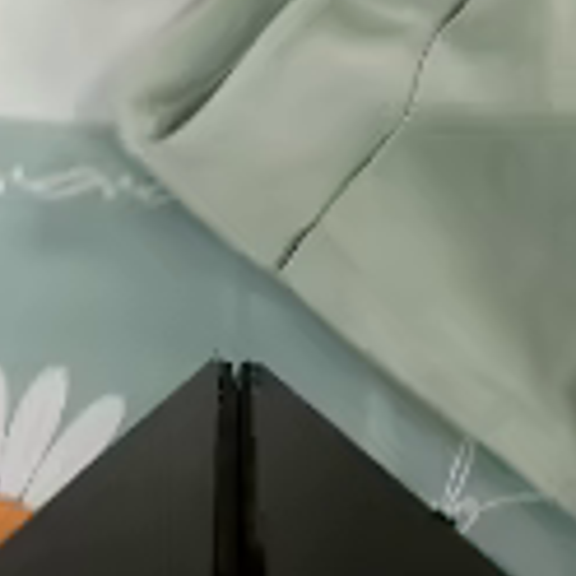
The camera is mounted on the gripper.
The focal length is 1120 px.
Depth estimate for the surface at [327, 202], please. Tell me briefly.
Measured from the camera, the surface at [327, 202] is 37.7 cm away.
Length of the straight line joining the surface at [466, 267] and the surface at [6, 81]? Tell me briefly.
Between the surface at [466, 267] and the surface at [6, 81], the distance is 17.7 cm.
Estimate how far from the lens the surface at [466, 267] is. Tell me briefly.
The surface at [466, 267] lies at roughly 40.4 cm from the camera.
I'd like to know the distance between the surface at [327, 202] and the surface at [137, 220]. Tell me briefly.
Measured in 3D, the distance from the surface at [327, 202] to the surface at [137, 220] is 7.0 cm.
